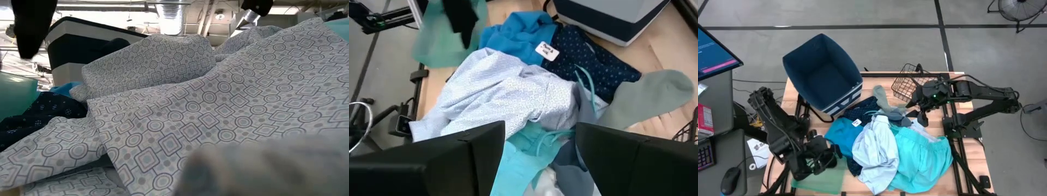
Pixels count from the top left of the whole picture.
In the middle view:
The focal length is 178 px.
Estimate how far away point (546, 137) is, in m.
0.322
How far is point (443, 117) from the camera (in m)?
0.354
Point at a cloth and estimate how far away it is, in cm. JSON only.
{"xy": [461, 20], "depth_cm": 39.0}
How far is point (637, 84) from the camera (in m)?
0.348
